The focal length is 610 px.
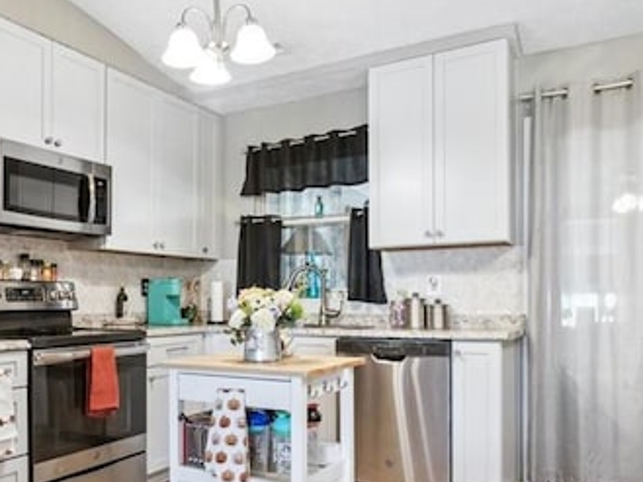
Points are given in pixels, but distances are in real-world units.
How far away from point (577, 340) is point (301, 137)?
2.31 m

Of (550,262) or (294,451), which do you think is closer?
(294,451)

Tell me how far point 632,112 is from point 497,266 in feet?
3.60

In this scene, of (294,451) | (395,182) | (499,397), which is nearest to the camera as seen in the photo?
(294,451)

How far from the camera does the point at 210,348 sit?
4.01 meters

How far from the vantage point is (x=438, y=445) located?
3344mm

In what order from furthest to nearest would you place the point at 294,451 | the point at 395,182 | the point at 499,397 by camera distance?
1. the point at 395,182
2. the point at 499,397
3. the point at 294,451

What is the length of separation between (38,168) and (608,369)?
3370 mm

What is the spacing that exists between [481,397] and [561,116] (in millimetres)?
1741

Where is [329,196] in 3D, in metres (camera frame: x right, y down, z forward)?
(0.04, -0.32, 4.53)

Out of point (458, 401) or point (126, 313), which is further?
point (126, 313)

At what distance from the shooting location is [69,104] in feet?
11.4

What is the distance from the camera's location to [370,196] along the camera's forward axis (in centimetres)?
402

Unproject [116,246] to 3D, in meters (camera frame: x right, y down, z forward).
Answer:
(-1.31, 0.04, 3.73)

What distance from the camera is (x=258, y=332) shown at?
6.93 ft

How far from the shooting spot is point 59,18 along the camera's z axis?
3.54 meters

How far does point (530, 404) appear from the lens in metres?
3.76

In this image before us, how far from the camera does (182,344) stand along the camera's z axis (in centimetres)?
380

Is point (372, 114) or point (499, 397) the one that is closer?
point (499, 397)

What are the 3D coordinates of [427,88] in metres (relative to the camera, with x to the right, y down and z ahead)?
(0.61, -0.91, 3.90)

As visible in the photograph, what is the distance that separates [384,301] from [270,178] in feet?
4.14

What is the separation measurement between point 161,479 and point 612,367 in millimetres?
2733

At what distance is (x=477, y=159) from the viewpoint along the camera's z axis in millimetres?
3736
